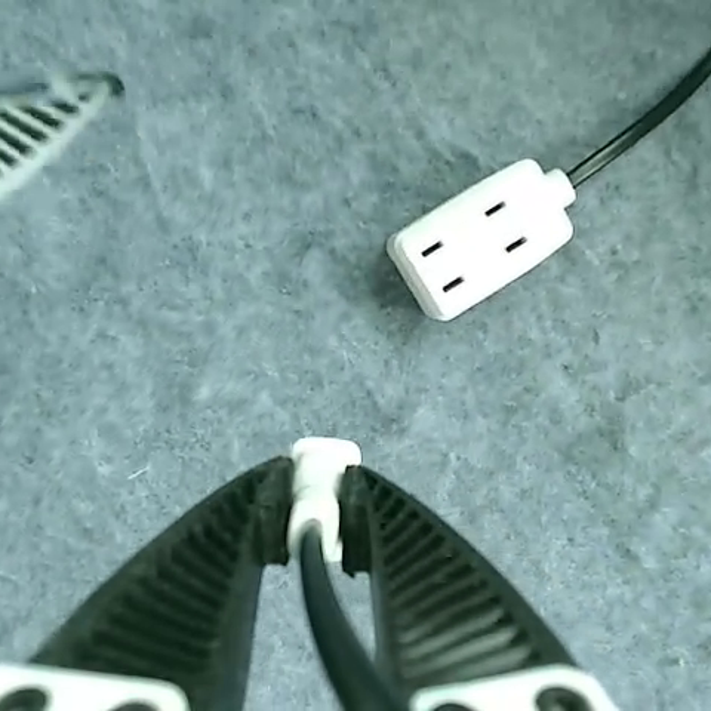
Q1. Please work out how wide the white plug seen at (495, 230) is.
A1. 2.9 cm

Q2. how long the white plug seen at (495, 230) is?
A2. 5.9 cm

